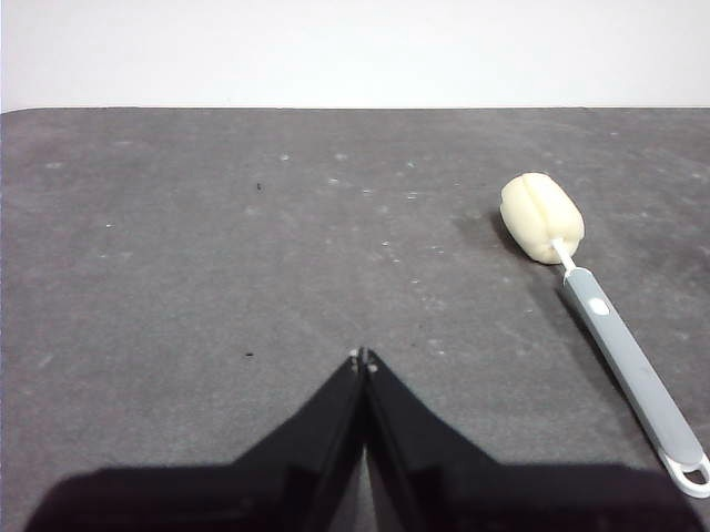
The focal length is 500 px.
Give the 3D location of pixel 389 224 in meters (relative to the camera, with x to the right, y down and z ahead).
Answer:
(0.024, -0.038, 0.447)

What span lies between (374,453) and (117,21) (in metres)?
0.695

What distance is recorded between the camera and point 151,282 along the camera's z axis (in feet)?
1.170

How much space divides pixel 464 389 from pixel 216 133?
475 mm

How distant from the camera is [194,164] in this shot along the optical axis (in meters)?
0.538

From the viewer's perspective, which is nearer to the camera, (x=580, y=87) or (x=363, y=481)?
(x=363, y=481)

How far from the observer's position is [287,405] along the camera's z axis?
26.9cm

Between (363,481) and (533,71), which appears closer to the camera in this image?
(363,481)

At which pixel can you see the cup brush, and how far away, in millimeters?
[599, 323], 317 millimeters

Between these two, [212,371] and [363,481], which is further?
[212,371]

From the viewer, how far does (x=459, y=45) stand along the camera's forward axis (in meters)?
0.705

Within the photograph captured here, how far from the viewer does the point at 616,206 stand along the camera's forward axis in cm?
50.4

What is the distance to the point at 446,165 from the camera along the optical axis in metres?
0.572

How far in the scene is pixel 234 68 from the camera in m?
0.677

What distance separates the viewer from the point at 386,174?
54.2cm

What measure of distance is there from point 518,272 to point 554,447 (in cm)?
16.4

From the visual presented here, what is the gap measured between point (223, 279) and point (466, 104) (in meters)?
0.531

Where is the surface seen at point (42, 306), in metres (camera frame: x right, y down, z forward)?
(-0.208, 0.026, 0.328)
